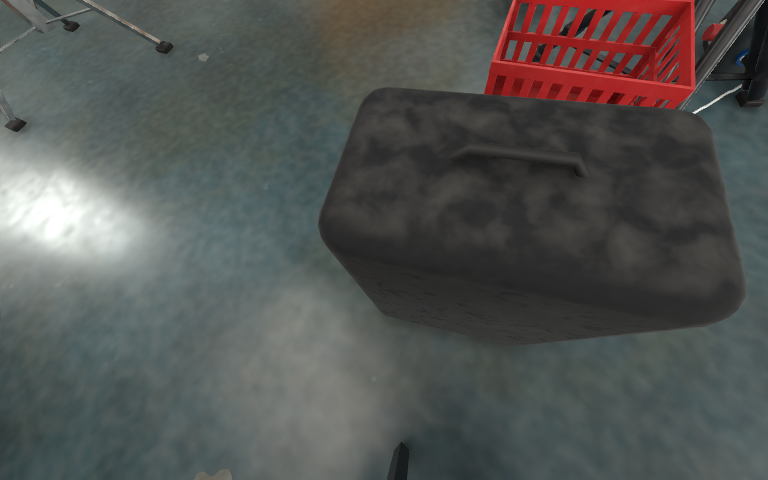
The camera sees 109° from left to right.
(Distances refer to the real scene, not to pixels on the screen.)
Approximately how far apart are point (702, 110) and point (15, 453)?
294.6cm

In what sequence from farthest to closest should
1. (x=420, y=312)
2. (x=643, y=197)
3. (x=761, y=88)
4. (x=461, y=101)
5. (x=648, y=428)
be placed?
(x=761, y=88) > (x=648, y=428) > (x=420, y=312) > (x=461, y=101) > (x=643, y=197)

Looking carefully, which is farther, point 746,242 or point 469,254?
point 746,242

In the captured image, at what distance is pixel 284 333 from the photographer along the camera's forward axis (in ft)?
3.339

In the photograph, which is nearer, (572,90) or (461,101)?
(461,101)

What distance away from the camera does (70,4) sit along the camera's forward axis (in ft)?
7.265

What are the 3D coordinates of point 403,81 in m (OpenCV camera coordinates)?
(0.102, -0.831, 1.455)

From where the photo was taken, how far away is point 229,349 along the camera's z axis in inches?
40.06

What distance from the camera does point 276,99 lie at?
59.49 inches

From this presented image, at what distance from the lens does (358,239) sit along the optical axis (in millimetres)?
351

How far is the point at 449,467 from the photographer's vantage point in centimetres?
81.3

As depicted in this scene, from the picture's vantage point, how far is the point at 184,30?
1880 mm

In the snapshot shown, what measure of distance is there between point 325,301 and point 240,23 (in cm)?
198.3

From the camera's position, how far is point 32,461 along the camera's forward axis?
946 mm

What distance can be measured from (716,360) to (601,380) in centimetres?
34.5

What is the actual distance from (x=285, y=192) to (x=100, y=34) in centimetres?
214.1

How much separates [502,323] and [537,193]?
0.317m

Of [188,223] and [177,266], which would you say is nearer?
[177,266]

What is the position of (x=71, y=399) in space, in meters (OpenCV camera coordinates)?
(-1.140, 0.582, 1.012)

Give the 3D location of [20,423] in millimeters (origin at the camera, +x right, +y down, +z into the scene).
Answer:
(-1310, 661, 999)

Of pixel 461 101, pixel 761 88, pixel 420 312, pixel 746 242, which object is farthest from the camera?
pixel 761 88

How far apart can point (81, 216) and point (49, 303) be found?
421 mm

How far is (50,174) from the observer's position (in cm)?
148.3
